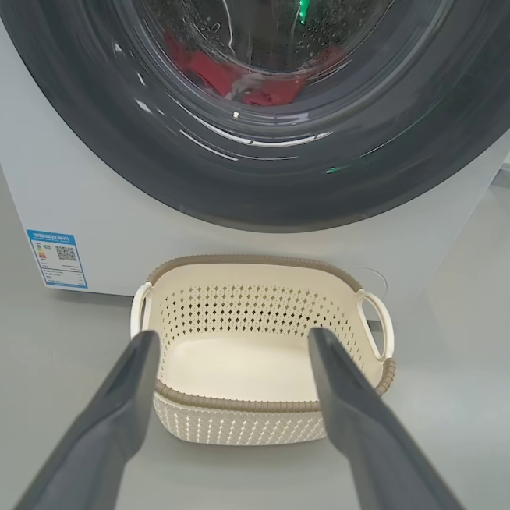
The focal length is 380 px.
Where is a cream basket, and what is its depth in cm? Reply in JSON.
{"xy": [232, 306], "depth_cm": 47.6}
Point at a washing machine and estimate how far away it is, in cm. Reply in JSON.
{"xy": [267, 127], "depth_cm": 34.4}
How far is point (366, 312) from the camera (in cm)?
47.1
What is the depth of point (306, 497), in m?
0.402
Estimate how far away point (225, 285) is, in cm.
45.3
